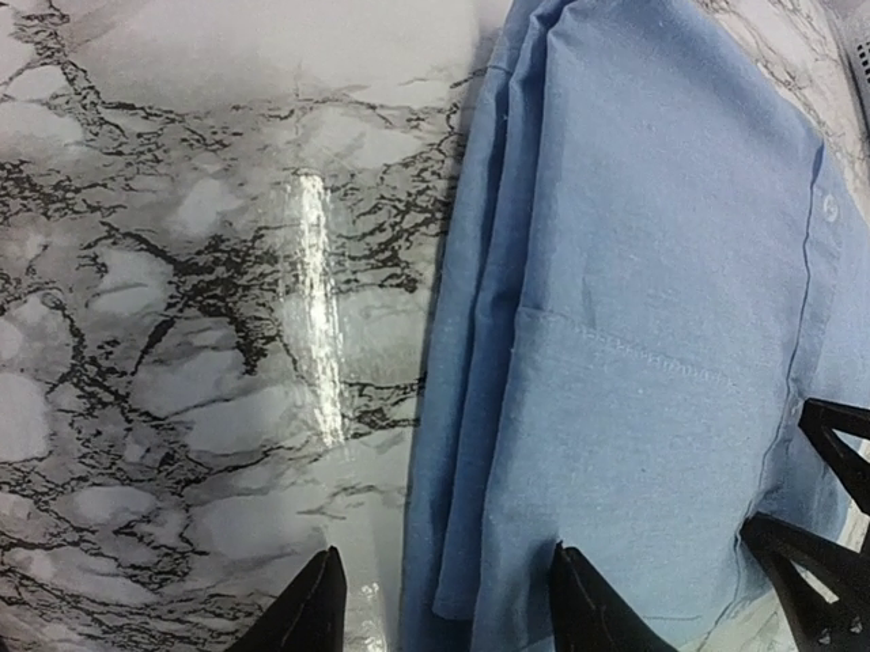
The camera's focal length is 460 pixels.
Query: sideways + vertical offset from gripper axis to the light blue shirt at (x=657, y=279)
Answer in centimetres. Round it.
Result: right: 6 and up: 5
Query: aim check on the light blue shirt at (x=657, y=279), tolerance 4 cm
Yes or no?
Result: no
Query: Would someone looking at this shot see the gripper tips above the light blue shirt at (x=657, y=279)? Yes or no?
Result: no
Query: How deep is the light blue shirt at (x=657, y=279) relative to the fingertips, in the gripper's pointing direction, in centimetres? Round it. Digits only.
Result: 5
